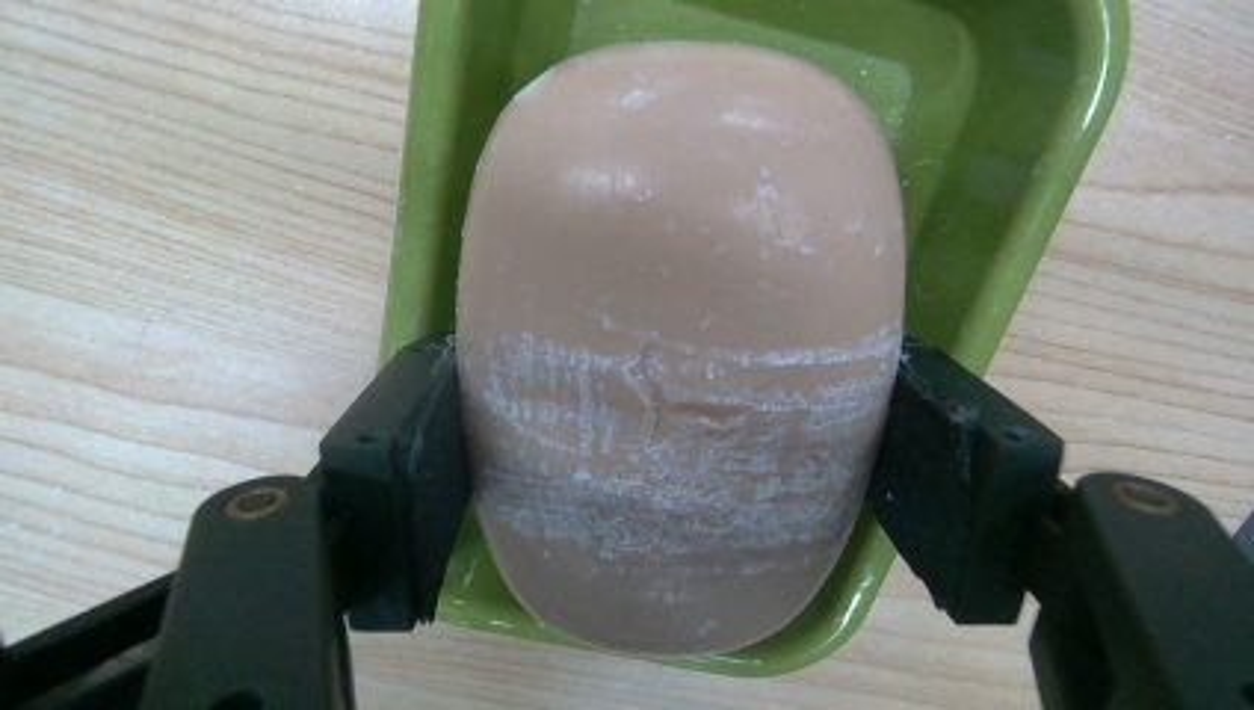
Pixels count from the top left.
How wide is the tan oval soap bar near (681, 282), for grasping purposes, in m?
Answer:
0.054
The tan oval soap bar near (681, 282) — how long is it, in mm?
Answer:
75
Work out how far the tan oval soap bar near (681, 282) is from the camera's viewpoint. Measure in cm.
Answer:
6.7
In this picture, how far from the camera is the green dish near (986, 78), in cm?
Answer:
10.6
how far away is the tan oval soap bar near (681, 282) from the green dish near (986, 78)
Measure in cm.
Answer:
7.7
